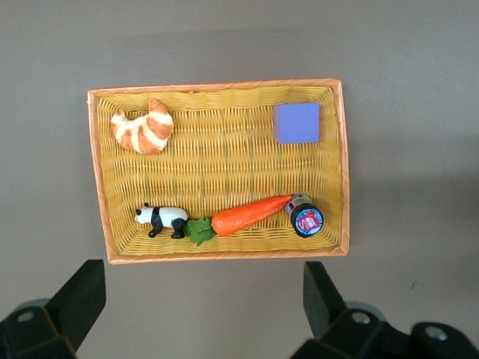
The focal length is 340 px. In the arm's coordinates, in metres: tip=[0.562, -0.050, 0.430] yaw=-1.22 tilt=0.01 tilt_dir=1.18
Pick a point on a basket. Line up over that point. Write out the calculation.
Basket: at (221, 162)
Going straight down, the gripper lands at: (222, 170)
Gap right in the image ≈ -0.002 m
Gap up in the image ≈ 0.014 m
Image right, in the arm's axes = (cos(yaw), sin(yaw)) = (cos(-1.22), sin(-1.22)) = (0.344, -0.939)
Image up, in the arm's axes = (-sin(yaw), cos(yaw)) = (0.939, 0.344)
Move = gap right × image right + gap up × image up = -0.002 × (0.344, -0.939) + 0.014 × (0.939, 0.344) = (0.012, 0.007) m
Goal = tip + move = (0.562, -0.050) + (0.012, 0.007) = (0.574, -0.043) m
Distance to move = √(0.012² + 0.007²) = 0.014 m
Lined up already (within 0.02 m)? 0.014 < 0.02, so yes
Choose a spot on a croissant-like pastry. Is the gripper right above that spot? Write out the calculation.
Croissant-like pastry: at (146, 134)
Going straight down, the gripper lands at: (222, 170)
Gap right in the image ≈ -0.120 m
Gap up in the image ≈ 0.065 m
Image right, in the arm's axes = (cos(yaw), sin(yaw)) = (cos(-1.22), sin(-1.22)) = (0.344, -0.939)
Image up, in the arm's axes = (-sin(yaw), cos(yaw)) = (0.939, 0.344)
Move = gap right × image right + gap up × image up = -0.120 × (0.344, -0.939) + 0.065 × (0.939, 0.344) = (0.020, 0.135) m
Goal = tip + move = (0.562, -0.050) + (0.020, 0.135) = (0.582, 0.085) m
Distance to move = √(0.020² + 0.135²) = 0.136 m
Lined up (within 0.02 m)? 0.136 ≥ 0.02, so no
